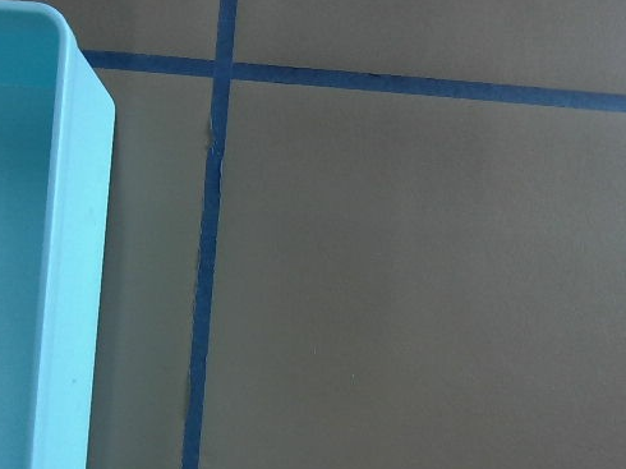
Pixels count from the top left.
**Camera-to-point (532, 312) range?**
About 0.360m from the camera.

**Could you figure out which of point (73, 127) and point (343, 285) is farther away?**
Point (343, 285) is more distant.

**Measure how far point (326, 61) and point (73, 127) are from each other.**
That's roughly 0.159m.

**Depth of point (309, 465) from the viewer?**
Its depth is about 0.349m.

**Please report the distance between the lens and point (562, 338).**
Somewhere near 0.361m.

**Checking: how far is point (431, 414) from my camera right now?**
Maybe 0.354m.

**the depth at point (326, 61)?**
Roughly 0.359m.

